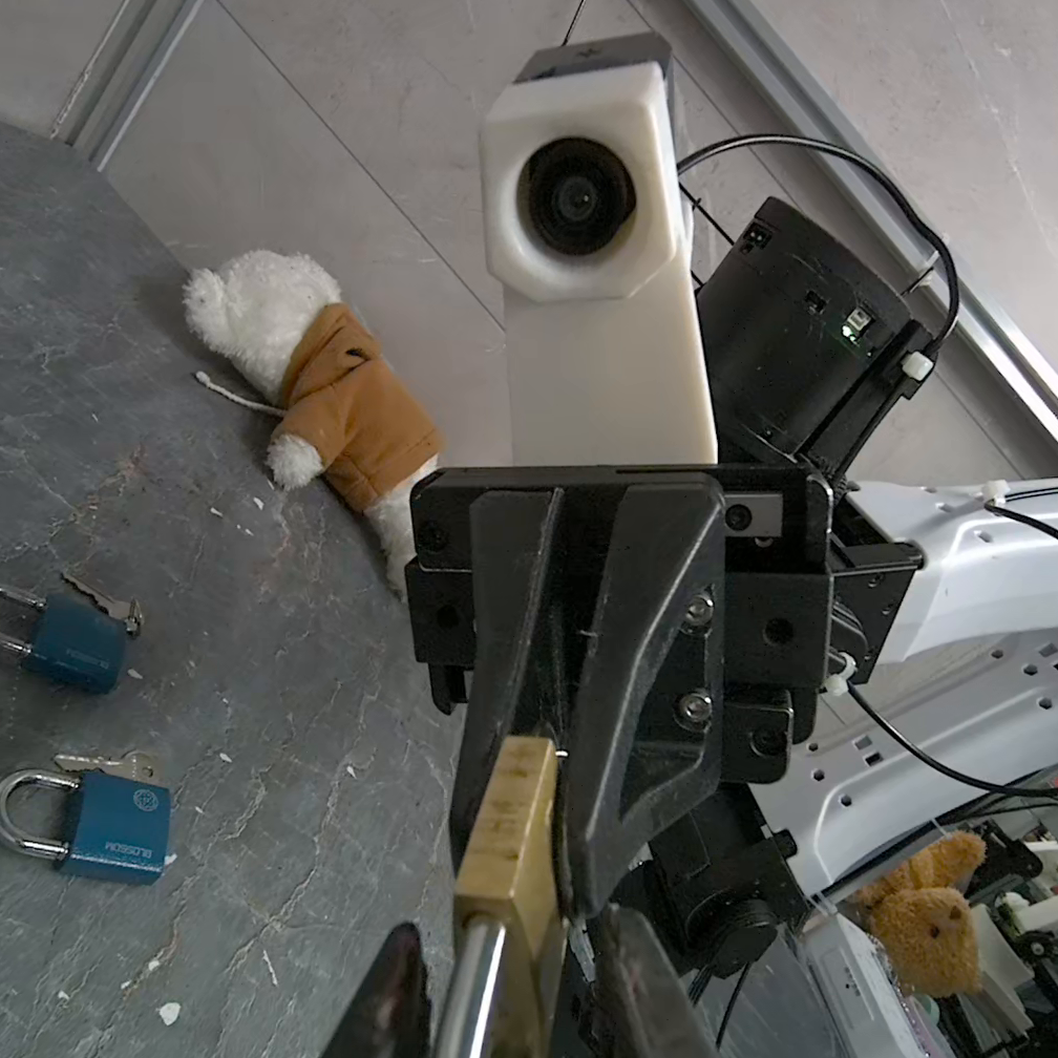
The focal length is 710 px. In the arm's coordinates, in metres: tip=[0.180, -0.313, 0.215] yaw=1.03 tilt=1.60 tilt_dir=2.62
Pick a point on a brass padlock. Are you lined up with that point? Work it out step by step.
Brass padlock: at (511, 844)
Going straight down, the gripper lands at: (512, 974)
Offset right in the image ~ -0.012 m
Offset up in the image ~ 0.003 m
Image right, in the arm's axes = (cos(yaw), sin(yaw)) = (cos(1.03), sin(1.03)) = (0.515, 0.857)
Image up, in the arm's axes = (-sin(yaw), cos(yaw)) = (-0.857, 0.515)
Move = offset right * image right + offset up * image up = -0.012 * (0.515, 0.857) + 0.003 * (-0.857, 0.515) = (-0.009, -0.009) m
Target = tip + move = (0.180, -0.313) + (-0.009, -0.009) = (0.171, -0.322) m
Distance to move = sqrt((-0.009)**2 + (-0.009)**2) = 0.013 m
Lined up (within 0.02 m)? 0.013 < 0.02, so yes
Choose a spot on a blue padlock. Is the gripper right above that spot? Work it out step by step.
Blue padlock: at (76, 655)
Going straight down, the gripper lands at: (512, 974)
Offset right in the image ~ -0.090 m
Offset up in the image ~ 0.201 m
Image right, in the arm's axes = (cos(yaw), sin(yaw)) = (cos(1.03), sin(1.03)) = (0.515, 0.857)
Image up, in the arm's axes = (-sin(yaw), cos(yaw)) = (-0.857, 0.515)
Move = offset right * image right + offset up * image up = -0.090 * (0.515, 0.857) + 0.201 * (-0.857, 0.515) = (-0.219, 0.026) m
Target = tip + move = (0.180, -0.313) + (-0.219, 0.026) = (-0.039, -0.287) m
Distance to move = sqrt((-0.219)**2 + 0.026**2) = 0.221 m
Lined up (within 0.02 m)? 0.221 >= 0.02, so no
